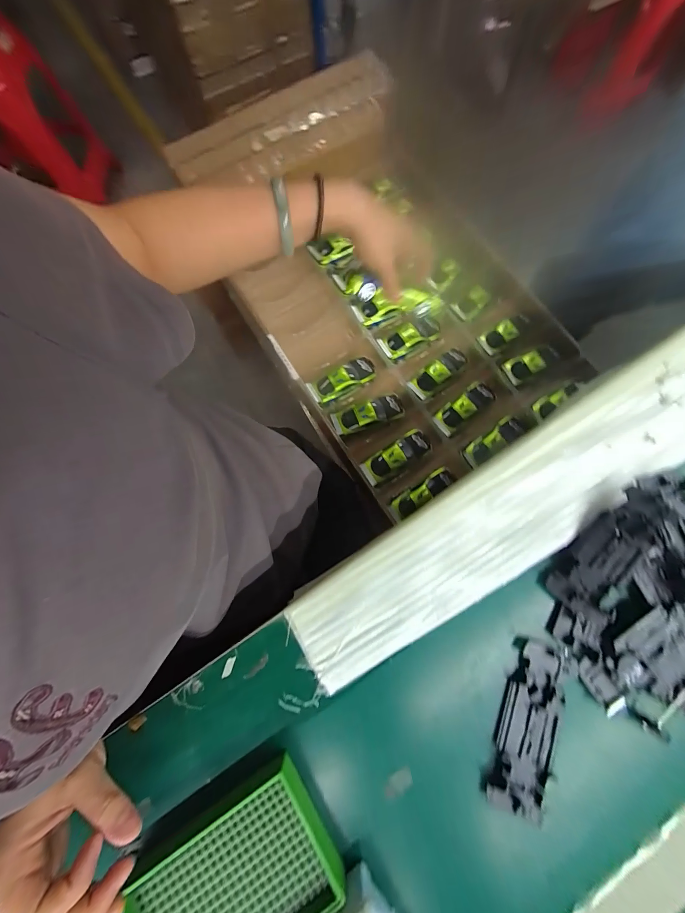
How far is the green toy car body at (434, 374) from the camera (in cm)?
56.3
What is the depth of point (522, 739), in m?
0.25
